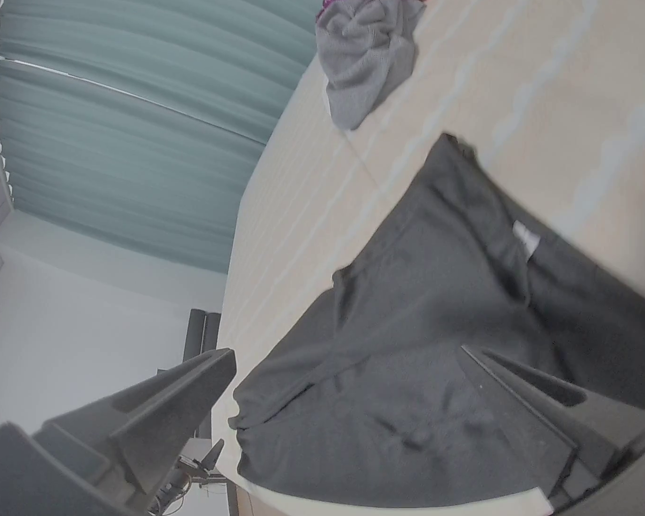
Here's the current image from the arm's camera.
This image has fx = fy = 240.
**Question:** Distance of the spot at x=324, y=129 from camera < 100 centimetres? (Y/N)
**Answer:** Y.

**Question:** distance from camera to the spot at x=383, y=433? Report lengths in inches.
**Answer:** 6.1 inches.

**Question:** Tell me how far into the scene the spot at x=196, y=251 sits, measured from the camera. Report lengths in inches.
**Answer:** 91.8 inches.

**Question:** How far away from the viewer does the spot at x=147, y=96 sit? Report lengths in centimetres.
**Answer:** 116.3 centimetres.

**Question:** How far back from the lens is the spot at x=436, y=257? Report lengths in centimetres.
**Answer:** 15.1 centimetres.

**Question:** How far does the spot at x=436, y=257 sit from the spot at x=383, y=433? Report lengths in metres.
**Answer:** 0.133 metres.

